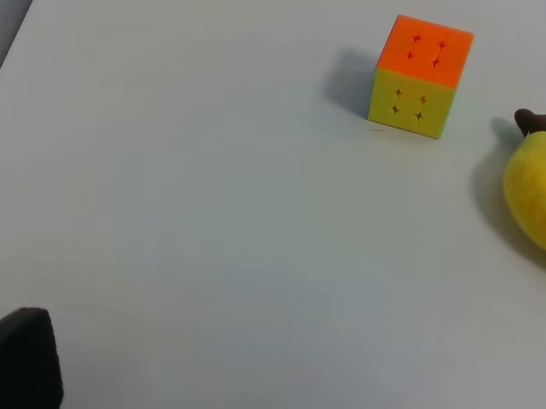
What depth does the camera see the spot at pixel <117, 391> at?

0.350 metres.

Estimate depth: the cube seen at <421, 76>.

0.402 metres.

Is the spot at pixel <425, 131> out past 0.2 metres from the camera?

Yes.

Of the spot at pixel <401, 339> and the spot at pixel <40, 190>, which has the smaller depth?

The spot at pixel <401, 339>.

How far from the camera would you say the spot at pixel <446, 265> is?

0.391 metres.

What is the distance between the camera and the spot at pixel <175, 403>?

0.346 metres.

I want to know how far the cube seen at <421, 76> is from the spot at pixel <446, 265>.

0.125 metres.

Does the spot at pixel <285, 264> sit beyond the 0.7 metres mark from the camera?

No.

